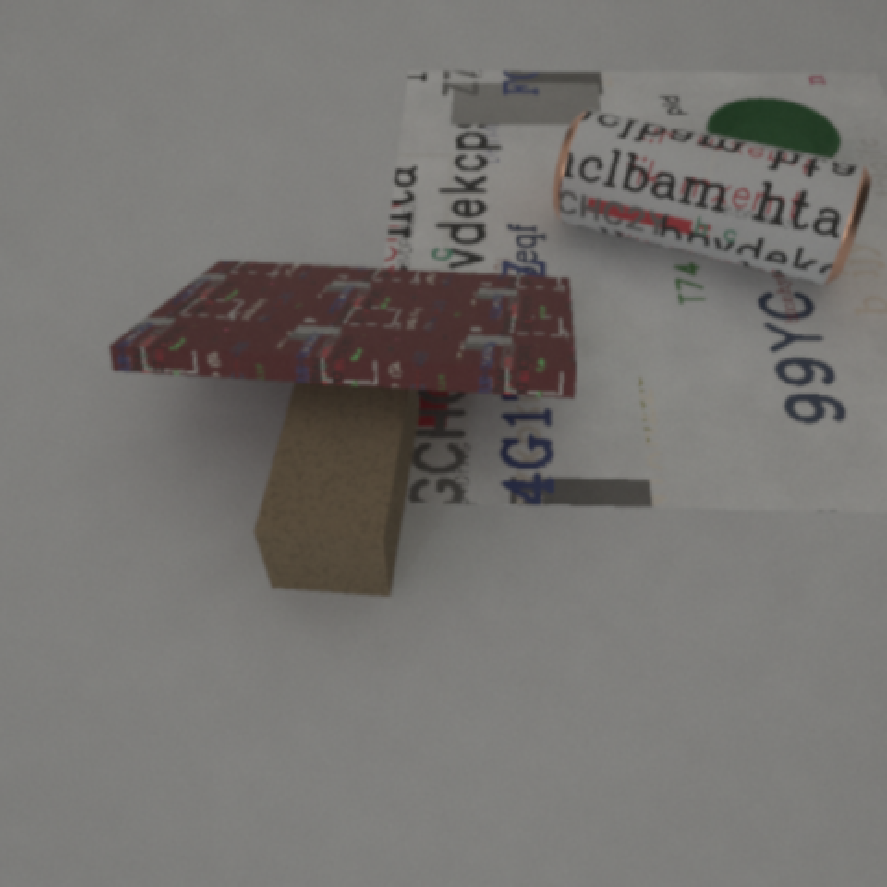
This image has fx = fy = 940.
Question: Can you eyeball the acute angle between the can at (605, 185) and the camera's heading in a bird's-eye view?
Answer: 65°

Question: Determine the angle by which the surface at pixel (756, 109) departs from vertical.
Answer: 45°

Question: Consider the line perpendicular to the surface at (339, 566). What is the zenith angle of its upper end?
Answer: 90°

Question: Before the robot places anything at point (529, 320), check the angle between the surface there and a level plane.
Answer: 26°

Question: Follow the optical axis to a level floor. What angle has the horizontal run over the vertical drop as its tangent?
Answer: 39°

